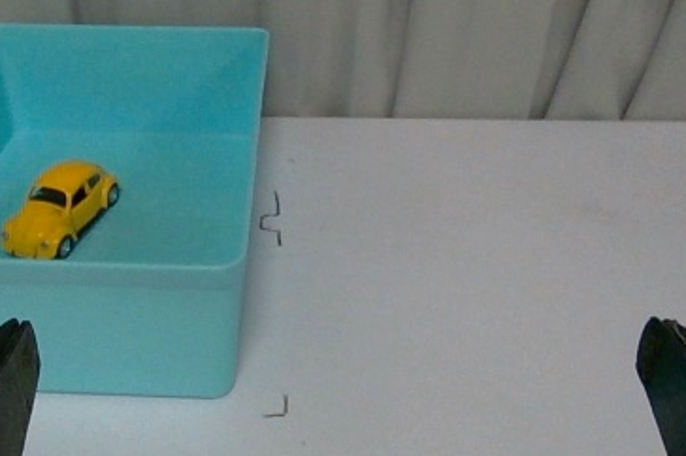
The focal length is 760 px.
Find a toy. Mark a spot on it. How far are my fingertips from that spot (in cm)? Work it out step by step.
Where the fingertips would meet: pixel (325, 325), depth ≈ 10.2 cm
Toy: pixel (74, 193), depth ≈ 51.2 cm
Forward = object depth − fingertip depth = 51.2 − 10.2 = 41.0 cm
Right of the fingertips ≈ -13.5 cm
Down from the fingertips ≈ -0.4 cm
Straight-line distance = √(forward² + right² + down²) = √(41.0² + (-13.5)² + (-0.4)²) = 43.2 cm
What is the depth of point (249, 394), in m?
0.421
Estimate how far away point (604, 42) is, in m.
0.610
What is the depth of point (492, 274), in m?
0.517
